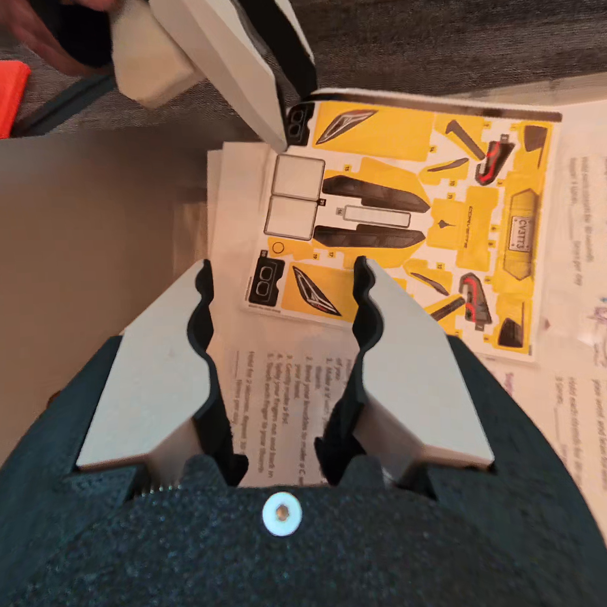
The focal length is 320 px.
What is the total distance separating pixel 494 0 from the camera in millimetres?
908

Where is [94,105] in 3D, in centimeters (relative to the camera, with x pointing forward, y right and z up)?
(102.1, -70.7, 66.7)

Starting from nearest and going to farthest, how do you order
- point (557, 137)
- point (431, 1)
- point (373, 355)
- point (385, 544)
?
point (385, 544)
point (373, 355)
point (557, 137)
point (431, 1)

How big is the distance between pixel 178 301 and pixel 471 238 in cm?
13.0

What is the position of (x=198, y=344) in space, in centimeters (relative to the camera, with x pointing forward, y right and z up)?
(8.9, -3.0, -1.2)

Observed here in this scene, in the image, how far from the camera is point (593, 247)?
143 millimetres

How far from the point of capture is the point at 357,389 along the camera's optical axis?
0.248 ft

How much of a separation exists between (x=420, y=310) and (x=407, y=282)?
5.0cm

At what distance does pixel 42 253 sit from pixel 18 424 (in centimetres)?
9.4

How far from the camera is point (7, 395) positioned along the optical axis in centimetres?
16.6

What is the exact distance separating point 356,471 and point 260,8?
0.622 feet

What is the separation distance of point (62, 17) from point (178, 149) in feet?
0.23

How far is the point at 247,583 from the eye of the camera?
4.3 centimetres

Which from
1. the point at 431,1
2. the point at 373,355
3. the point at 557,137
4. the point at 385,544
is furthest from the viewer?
the point at 431,1

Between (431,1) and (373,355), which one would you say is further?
(431,1)

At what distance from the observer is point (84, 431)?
0.212 feet

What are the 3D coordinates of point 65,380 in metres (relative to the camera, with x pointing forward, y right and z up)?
(0.163, -0.126, -0.041)

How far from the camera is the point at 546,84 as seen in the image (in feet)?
0.51

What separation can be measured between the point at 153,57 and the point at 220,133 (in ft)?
0.19

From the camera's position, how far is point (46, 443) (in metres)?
0.06

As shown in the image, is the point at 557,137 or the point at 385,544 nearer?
the point at 385,544

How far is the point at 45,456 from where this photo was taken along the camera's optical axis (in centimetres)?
6.0
